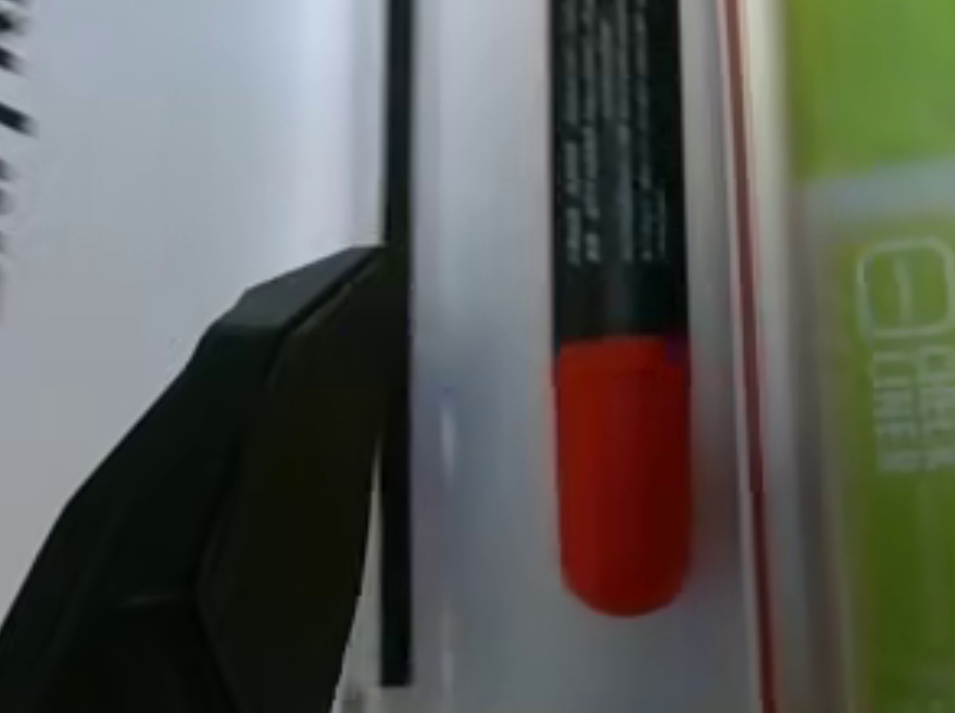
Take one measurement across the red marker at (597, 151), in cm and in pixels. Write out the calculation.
True span ≈ 1.6 cm
Edges: (552, 153), (679, 149)
Span in pixels = √((679 - 552)² + (153 - 149)²) = 127 px
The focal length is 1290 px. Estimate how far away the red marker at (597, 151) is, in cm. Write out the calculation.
Depth = focal length × true span / span in pixels = 1290 × 1.6 / 127 = 16.3 cm
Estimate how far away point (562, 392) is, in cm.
15.7
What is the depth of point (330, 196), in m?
0.170
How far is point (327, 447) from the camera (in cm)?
10.3
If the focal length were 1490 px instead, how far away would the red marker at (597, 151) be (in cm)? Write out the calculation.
Depth = focal length × true span / span in pixels = 1490 × 1.6 / 127 = 18.8 cm
